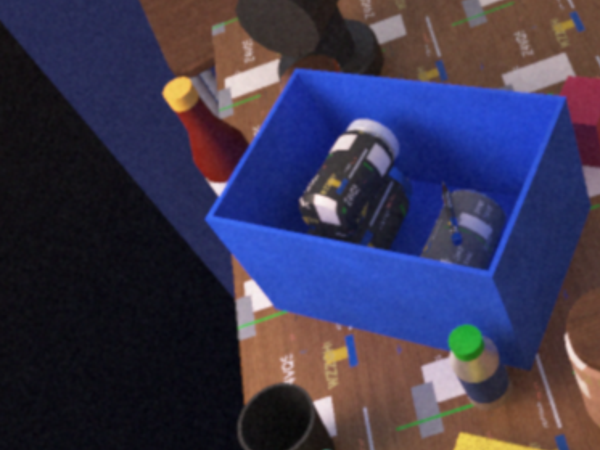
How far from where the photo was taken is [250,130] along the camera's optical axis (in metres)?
1.23

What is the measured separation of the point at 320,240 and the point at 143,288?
2.374ft

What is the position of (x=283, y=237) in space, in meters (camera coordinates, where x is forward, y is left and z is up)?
(0.865, 0.014, -0.011)

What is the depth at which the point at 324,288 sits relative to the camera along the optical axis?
926mm

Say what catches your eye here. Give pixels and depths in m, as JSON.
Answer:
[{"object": "jar", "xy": [349, 179], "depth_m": 0.901}]

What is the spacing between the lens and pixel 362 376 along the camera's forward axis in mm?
941

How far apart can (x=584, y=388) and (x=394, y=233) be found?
0.969 ft

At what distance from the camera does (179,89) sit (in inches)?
37.22

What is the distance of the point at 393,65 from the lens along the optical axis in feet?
3.93

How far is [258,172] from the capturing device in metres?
0.96

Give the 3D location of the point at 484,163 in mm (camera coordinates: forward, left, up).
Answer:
(970, -195, 66)

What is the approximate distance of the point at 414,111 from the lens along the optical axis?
95.1 centimetres

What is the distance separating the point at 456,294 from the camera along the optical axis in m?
0.81
